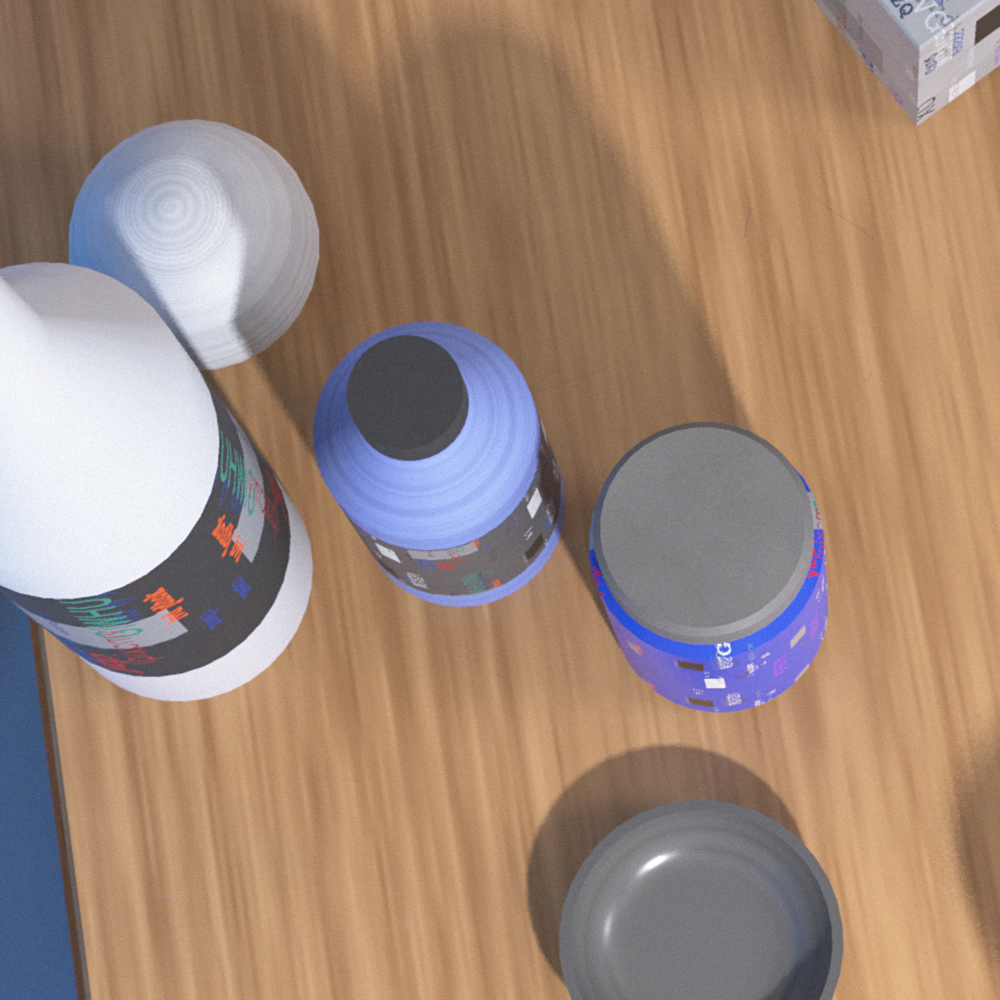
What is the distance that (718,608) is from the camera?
89.4 centimetres

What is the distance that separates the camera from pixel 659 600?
0.90 m

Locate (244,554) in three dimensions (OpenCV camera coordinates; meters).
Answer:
(-0.067, 0.014, 0.926)

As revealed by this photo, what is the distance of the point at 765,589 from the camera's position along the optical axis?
35.18 inches

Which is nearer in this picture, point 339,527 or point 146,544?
point 146,544

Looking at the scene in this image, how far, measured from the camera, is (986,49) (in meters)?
1.01

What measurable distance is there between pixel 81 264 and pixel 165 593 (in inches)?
5.37

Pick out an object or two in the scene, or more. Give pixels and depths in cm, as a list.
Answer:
- bottle [441, 462]: 90.8 cm
- ball [202, 235]: 97.2 cm

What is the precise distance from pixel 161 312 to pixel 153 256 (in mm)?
16

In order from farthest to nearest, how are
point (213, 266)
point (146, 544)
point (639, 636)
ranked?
point (213, 266) → point (639, 636) → point (146, 544)

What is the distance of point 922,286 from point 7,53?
28.5cm

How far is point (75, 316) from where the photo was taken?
80.9 centimetres

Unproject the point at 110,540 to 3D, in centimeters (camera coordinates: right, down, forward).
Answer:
(-9.2, 1.0, 83.3)

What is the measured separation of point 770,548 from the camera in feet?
2.94

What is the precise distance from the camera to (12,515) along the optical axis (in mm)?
818

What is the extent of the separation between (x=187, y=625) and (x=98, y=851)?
0.356ft

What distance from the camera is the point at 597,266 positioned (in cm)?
103.2

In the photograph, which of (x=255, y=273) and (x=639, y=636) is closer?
(x=639, y=636)
